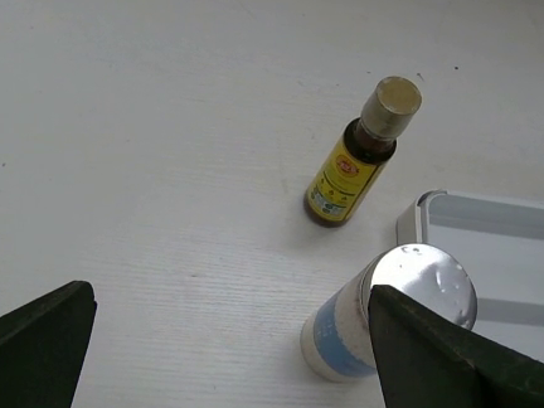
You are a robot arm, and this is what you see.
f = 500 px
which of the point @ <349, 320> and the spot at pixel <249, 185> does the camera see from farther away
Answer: The spot at pixel <249, 185>.
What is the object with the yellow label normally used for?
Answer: Holding liquid
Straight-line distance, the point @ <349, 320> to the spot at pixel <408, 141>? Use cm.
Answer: 25.2 centimetres.
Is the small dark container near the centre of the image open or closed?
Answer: It is closed with a cap.
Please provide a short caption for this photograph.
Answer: Two containers beside a tray
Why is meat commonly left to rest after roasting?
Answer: Resting allows the juices to redistribute, so that less liquid is lost when the meat is carved.
